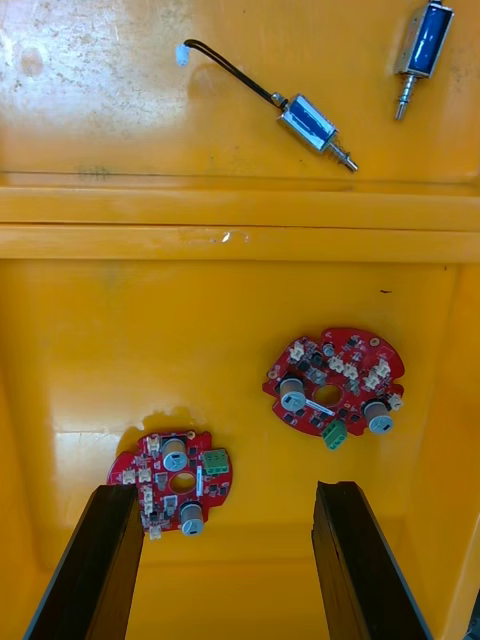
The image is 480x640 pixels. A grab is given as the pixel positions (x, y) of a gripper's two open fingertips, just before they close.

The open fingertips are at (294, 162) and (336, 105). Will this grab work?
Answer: Yes

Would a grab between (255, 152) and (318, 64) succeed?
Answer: Yes

